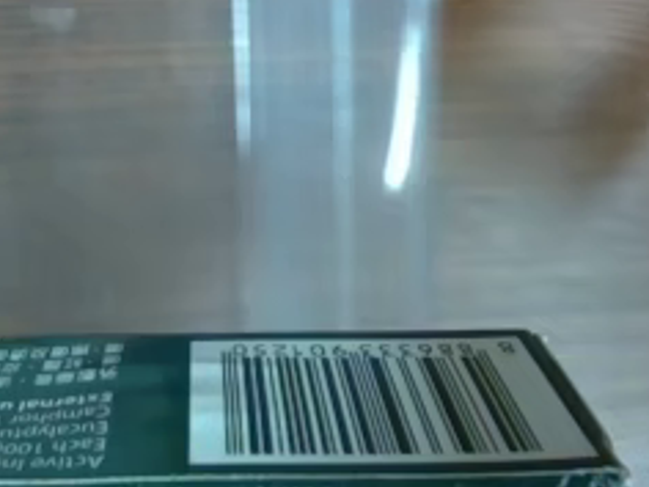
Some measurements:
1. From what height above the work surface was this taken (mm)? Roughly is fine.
274
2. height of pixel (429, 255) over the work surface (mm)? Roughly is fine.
0
